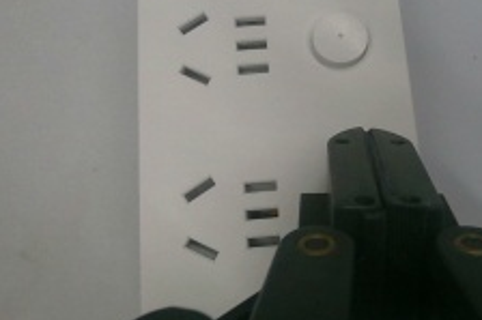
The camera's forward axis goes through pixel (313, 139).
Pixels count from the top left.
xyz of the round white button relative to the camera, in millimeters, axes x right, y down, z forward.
(6, -25, 118)

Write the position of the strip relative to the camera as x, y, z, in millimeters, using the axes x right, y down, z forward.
(-10, -16, 116)

